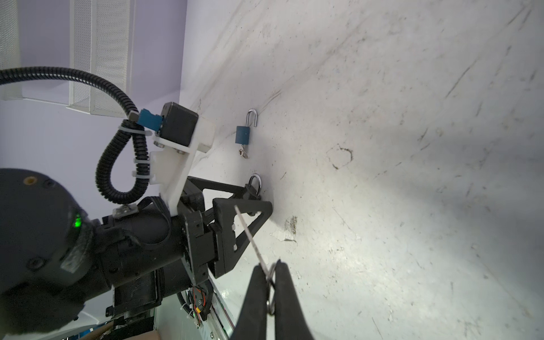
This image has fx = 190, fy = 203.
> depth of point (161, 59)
About 0.558 m.
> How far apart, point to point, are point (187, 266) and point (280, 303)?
About 0.138 m.
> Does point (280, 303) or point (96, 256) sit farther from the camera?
Point (96, 256).
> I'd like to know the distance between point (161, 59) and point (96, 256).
About 0.576 m.
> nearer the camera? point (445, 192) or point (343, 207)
Point (445, 192).
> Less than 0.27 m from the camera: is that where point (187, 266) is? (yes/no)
Yes.
